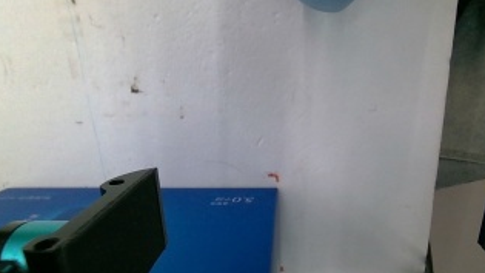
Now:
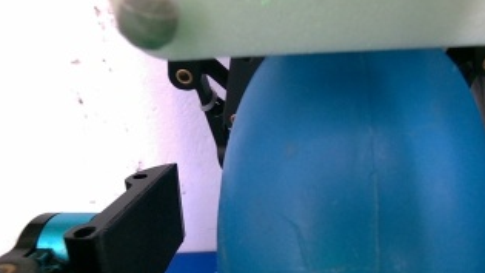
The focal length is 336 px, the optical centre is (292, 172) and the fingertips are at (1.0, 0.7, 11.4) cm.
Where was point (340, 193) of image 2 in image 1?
out of view
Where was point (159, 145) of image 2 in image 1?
[158, 59]
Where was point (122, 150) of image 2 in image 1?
[116, 61]
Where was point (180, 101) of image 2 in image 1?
[186, 7]
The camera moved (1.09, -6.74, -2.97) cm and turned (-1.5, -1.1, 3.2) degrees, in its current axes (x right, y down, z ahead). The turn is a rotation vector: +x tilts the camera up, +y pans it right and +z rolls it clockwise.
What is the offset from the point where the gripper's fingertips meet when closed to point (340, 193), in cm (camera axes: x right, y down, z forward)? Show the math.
In image 1: out of view, so can't triangulate
Depth ~ 5.6 cm
Right of the camera = (x - centre x) * depth / focal length = (340 - 292) * 5.6 / 336 = 0.8 cm
Down from the camera = (y - centre y) * depth / focal length = (193 - 172) * 5.6 / 336 = 0.3 cm
Offset = (right, down, depth) - fingertips = (0.8, 0.3, 5.6) - (1.0, 0.7, 11.4) = (-0.2, -0.4, -5.8) cm
Between the fingers? no
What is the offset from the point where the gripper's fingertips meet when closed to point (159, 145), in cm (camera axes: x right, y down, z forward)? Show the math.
In image 1: (158, 59)
Lens distortion: small
With the camera's turn undone = (158, 59) rotated by (1.5, 1.1, -3.2) degrees = (158, 58)
Parallax in y = 58 - 145 = -87 px
Pixels from centre = 58 - 172 = -114 px
Depth = (focal length * move down - pixels from centre * move ahead) / parallax = (336 * (-6.74) - (-114) * (-2.97)) / (-87) = (-2264.64 - 338.58) / (-87) = -2603.22 / (-87) = 29.9 cm
Right of the camera ~ -12.0 cm
Down from the camera ~ -2.4 cm
Offset = (right, down, depth) - fingertips = (-12.0, -2.4, 29.9) - (1.0, 0.7, 11.4) = (-13.0, -3.1, 18.5) cm
Between the fingers? no
